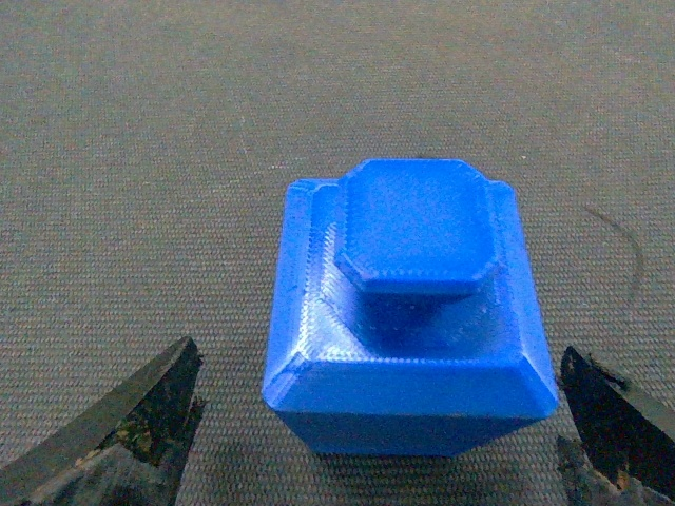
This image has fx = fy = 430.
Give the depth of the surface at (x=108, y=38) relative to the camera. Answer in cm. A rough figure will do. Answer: Approximately 24 cm.
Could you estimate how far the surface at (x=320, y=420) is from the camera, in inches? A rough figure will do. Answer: Approximately 3 in.
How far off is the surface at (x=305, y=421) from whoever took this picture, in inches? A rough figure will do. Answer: Approximately 3 in.
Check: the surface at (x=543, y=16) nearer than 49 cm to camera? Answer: Yes.
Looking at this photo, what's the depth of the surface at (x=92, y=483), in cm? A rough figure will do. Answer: Approximately 6 cm.
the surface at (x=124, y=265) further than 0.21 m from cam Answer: No.
